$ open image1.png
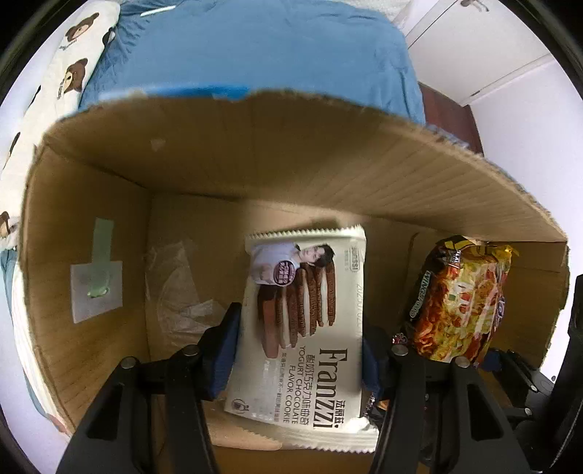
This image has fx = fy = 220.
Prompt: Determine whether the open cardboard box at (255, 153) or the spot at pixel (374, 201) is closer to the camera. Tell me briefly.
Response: the open cardboard box at (255, 153)

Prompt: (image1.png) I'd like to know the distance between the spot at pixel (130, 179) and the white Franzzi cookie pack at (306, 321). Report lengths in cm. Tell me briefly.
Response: About 12.3 cm.

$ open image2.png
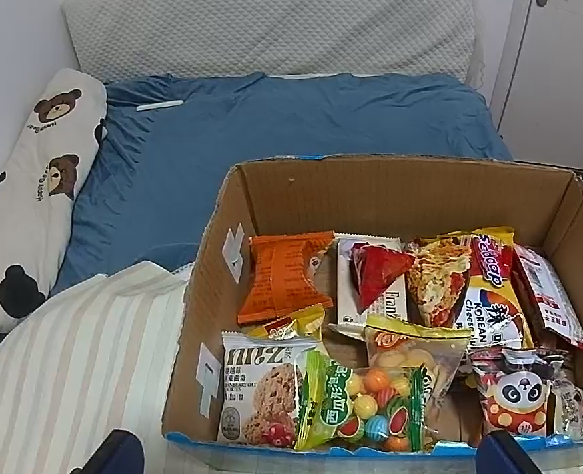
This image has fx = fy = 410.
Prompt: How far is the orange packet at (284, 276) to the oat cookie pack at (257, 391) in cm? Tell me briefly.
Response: Around 10.8 cm, point to point.

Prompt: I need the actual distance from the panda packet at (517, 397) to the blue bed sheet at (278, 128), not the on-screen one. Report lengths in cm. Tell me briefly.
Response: Roughly 116.4 cm.

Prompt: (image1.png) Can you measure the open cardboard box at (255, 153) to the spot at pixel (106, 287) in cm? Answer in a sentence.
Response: It comes to 10.5 cm.

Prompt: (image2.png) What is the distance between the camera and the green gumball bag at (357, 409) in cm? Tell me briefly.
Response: 24.7 cm from the camera.

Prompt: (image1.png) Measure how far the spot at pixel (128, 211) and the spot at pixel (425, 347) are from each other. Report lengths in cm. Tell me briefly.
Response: 19.9 cm or so.

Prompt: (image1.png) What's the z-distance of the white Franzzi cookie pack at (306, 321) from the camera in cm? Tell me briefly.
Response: Maybe 9.4 cm.

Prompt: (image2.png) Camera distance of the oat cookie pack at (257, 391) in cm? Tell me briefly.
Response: Estimated at 27.8 cm.

